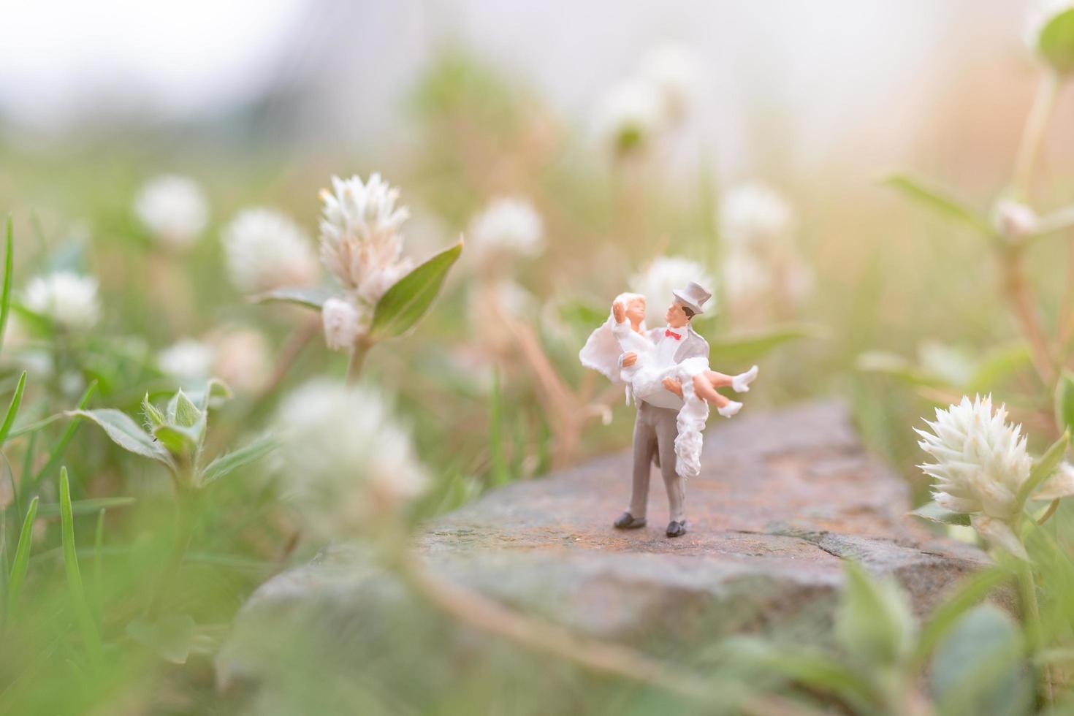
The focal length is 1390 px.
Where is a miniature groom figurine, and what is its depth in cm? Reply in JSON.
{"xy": [665, 419], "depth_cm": 11.5}
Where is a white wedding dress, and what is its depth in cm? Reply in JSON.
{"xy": [653, 382], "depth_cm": 11.2}
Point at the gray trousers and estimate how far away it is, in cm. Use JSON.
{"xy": [662, 445], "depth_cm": 11.6}
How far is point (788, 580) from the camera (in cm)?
9.9
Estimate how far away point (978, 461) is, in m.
0.106
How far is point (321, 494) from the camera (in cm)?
8.9
